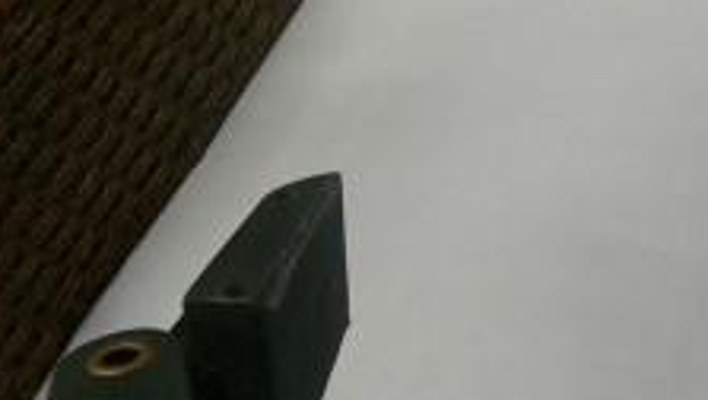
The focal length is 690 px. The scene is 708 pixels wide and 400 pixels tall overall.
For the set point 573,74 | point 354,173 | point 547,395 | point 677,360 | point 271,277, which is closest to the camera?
point 271,277

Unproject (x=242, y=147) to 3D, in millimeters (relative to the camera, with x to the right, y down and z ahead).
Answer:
(-56, -28, 379)

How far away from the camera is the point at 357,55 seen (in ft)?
1.155

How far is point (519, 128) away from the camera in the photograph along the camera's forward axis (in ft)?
0.804

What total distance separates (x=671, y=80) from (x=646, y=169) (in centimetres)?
3.4

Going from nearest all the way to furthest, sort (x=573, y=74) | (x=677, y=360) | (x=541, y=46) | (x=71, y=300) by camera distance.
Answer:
(x=677, y=360) → (x=573, y=74) → (x=541, y=46) → (x=71, y=300)

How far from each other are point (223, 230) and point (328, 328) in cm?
25.7

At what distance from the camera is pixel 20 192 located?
35.9 cm

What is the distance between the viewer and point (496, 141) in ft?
0.819

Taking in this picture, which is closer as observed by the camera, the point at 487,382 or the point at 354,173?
the point at 487,382

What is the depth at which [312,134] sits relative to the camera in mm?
339

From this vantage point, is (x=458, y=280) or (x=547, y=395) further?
(x=458, y=280)

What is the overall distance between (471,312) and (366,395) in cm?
4.4

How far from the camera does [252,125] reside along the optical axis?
385mm

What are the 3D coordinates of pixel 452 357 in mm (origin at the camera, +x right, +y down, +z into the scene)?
(31, 49, 212)

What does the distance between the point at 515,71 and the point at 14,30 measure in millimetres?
234

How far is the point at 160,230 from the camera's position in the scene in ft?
1.272

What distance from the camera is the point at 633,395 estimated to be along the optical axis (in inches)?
6.54

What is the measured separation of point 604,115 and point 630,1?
53 mm

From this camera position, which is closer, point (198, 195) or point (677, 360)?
point (677, 360)

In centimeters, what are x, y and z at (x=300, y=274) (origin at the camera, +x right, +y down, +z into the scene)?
(-0.6, 0.9, 8.3)

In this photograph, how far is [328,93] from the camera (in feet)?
1.152

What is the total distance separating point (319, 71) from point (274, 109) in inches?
1.24
